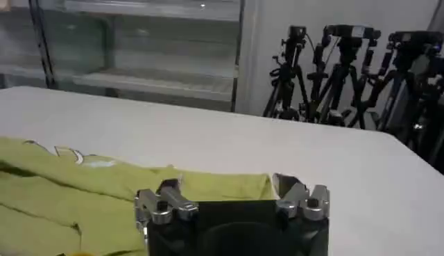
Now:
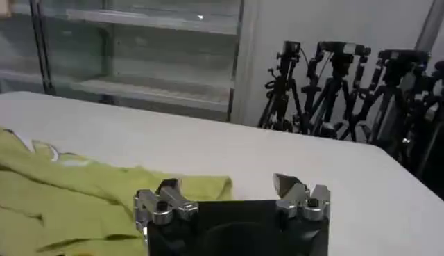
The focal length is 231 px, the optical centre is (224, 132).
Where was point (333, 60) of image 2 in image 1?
[340, 45]
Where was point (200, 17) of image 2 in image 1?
[202, 5]
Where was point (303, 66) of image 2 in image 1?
[309, 52]
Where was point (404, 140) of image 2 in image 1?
[416, 126]
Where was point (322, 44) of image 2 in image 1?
[329, 28]
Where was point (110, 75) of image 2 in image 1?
[113, 68]
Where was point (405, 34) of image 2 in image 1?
[418, 14]
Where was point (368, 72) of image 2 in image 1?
[377, 56]
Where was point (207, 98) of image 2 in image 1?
[210, 88]
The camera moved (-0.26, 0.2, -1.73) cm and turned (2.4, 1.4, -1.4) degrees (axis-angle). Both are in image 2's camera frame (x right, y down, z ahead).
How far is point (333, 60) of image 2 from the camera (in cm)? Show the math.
Match in image 1: (340, 45)
Lens distortion: small
Corrected for the turn = (340, 45) rotated by (-2.4, -1.4, 1.4) degrees = (333, 60)
Parallax in x = 333 - 333 = 0 px, too small to triangulate
Depth ≈ 116.6 cm
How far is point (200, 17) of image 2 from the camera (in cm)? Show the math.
Match in image 1: (202, 5)
Lens distortion: small
Corrected for the turn = (202, 5) rotated by (-2.4, -1.4, 1.4) degrees = (200, 16)
Parallax in y = 16 - 17 = -1 px, too small to triangulate
Depth ≈ 139.4 cm
